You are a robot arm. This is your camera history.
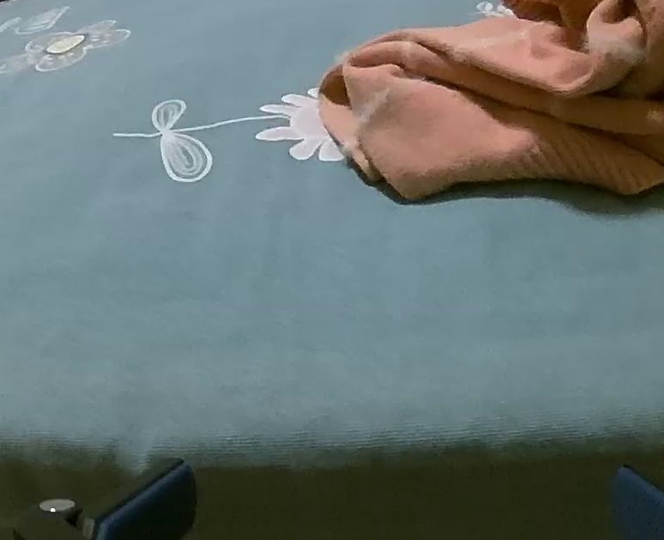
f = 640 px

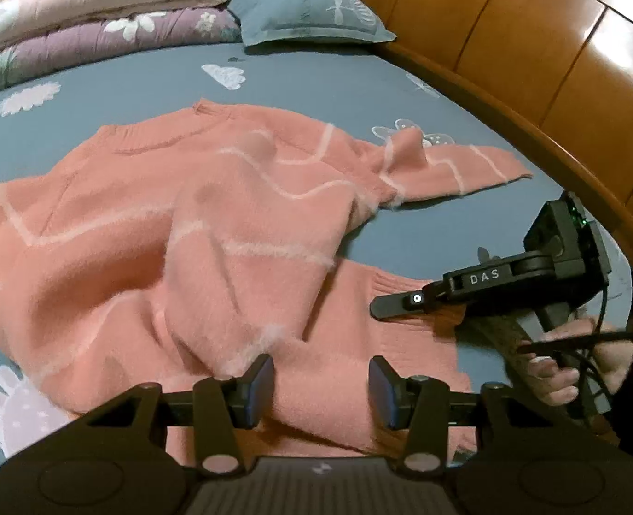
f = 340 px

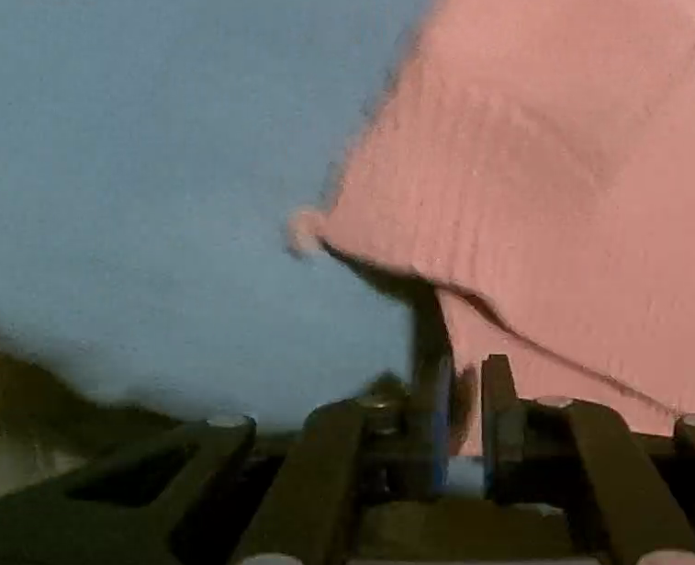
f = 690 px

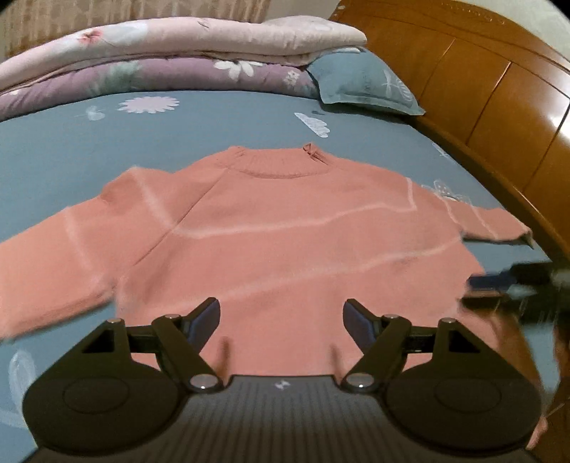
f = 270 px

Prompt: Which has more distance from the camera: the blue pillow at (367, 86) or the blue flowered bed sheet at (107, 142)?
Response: The more distant is the blue pillow.

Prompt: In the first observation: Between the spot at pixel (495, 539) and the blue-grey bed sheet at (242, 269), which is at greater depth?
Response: Farther: the blue-grey bed sheet at (242, 269)

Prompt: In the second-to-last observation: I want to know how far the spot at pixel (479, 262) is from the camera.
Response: About 0.166 metres.

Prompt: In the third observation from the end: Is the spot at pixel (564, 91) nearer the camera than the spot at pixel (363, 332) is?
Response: no

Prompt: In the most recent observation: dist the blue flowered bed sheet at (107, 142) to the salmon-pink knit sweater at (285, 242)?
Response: That's roughly 0.358 metres.

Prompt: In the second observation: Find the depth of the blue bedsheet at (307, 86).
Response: Roughly 0.574 metres.

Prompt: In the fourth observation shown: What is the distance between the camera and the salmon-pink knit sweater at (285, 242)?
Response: The depth is 0.273 metres.

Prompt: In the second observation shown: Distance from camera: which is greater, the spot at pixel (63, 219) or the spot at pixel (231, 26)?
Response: The spot at pixel (231, 26) is further.

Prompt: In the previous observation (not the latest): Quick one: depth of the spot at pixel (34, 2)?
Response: Roughly 0.122 metres.

